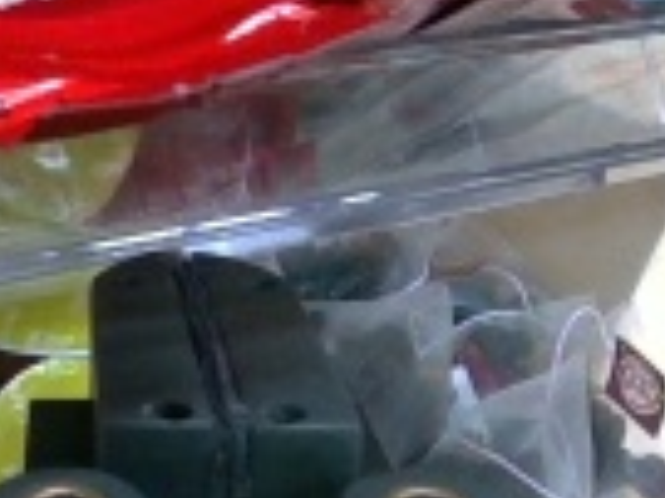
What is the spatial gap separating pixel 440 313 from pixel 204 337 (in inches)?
6.78

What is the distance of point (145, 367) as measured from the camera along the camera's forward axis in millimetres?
94

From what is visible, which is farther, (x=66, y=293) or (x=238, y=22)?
(x=66, y=293)

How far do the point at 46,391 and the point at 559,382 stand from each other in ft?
0.433

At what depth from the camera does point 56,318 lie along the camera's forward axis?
200mm

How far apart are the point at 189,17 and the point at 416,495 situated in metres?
0.039

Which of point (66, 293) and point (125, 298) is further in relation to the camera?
point (66, 293)

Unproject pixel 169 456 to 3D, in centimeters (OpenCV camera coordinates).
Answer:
(-1.3, 1.7, 8.5)

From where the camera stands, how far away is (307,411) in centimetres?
8.9

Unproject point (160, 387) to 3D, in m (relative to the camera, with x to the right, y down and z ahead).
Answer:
(-0.015, 0.012, 0.091)

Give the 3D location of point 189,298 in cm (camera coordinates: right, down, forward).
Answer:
(-1.5, 0.5, 11.5)

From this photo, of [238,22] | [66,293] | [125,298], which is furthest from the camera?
[66,293]

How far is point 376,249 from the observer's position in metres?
0.276

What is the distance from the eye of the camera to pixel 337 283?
0.268m

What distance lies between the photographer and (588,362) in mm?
276

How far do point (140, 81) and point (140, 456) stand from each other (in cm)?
3.7

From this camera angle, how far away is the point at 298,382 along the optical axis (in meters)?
0.094

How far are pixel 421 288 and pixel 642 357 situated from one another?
0.195 ft

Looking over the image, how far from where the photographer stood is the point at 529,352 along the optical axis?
0.271m

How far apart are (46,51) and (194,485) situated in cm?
4.0

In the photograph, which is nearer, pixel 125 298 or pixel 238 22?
pixel 238 22

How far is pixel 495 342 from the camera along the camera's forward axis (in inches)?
10.69

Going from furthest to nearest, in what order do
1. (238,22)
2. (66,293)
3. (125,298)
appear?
(66,293)
(125,298)
(238,22)
